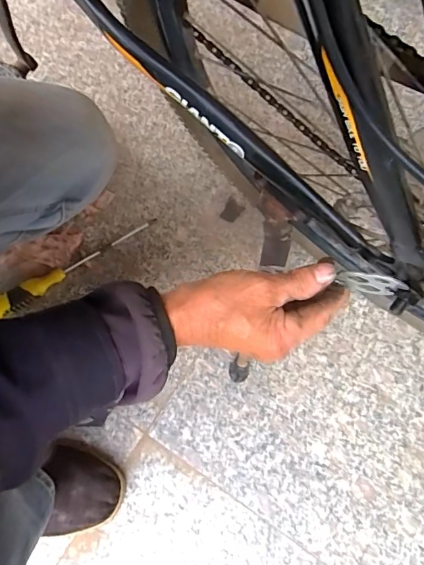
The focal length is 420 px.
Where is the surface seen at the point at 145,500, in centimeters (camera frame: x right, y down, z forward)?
(-8.4, 27.4, 53.3)

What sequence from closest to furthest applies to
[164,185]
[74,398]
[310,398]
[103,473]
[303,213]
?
[74,398] → [303,213] → [103,473] → [310,398] → [164,185]

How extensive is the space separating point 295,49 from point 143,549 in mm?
753

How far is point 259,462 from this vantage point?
0.544m

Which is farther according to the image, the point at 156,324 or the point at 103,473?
the point at 103,473

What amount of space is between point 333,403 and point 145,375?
35.1cm

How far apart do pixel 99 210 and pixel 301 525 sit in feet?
1.626

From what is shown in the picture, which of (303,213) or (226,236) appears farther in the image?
(226,236)

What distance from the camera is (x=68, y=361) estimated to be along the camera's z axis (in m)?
0.279

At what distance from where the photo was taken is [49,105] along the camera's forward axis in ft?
1.365

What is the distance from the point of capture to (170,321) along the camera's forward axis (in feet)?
1.001

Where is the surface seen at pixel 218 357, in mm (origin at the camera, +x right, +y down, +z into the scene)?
(8, 101, 571)

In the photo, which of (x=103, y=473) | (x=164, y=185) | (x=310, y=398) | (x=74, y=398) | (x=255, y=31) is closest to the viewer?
(x=74, y=398)

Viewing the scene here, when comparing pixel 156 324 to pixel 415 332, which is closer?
pixel 156 324

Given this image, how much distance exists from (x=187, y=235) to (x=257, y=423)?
0.273 m

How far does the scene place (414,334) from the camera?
58.2 cm

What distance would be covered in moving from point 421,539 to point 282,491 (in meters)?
0.177

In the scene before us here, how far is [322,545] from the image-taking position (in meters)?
0.522

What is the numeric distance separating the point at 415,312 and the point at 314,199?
32.0 cm

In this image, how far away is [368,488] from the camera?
1.760 ft

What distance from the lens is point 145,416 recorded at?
1.815 feet

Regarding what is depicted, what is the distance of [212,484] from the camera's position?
21.18 inches

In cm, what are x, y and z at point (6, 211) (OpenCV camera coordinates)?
(-19.8, -6.8, 40.9)
